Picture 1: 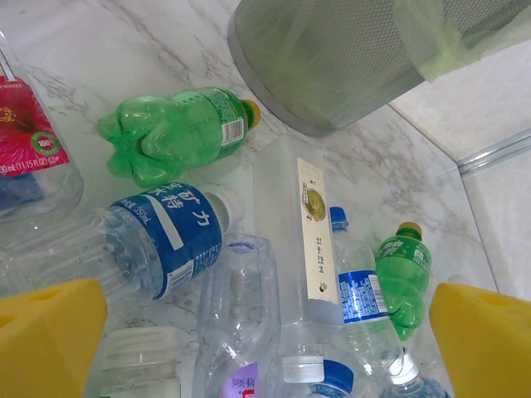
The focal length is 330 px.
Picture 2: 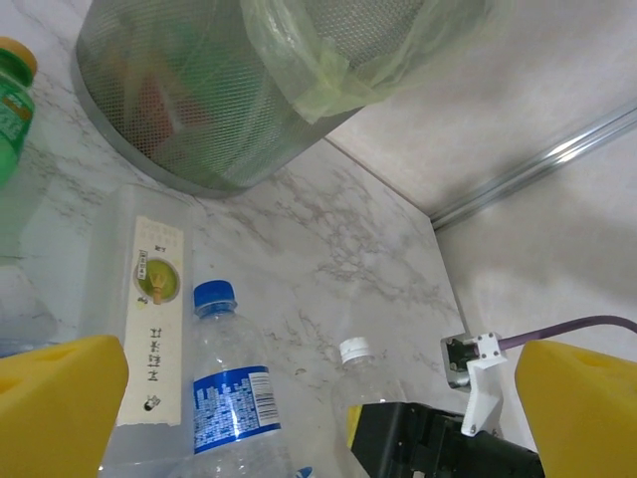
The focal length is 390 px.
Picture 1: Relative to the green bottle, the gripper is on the right.
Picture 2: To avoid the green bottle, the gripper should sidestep right.
